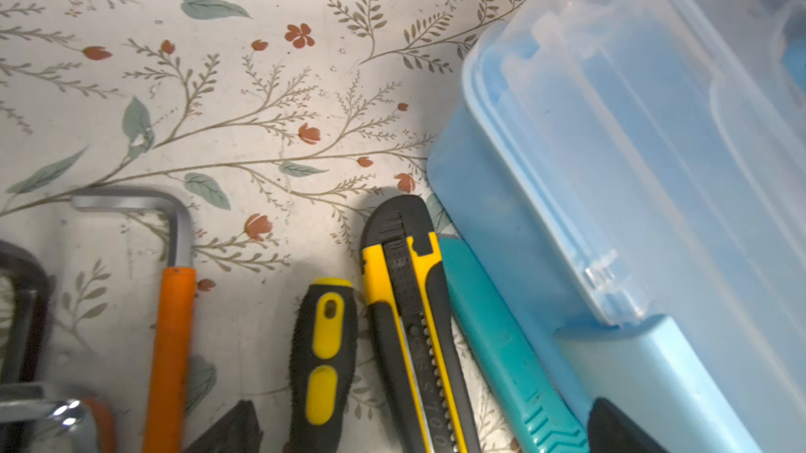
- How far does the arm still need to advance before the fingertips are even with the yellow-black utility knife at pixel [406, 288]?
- 0.064 m
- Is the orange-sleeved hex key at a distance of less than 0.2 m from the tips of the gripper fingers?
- yes
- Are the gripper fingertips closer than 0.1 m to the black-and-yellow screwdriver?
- yes
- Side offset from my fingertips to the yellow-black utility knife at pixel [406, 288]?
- 0.006 m to the left
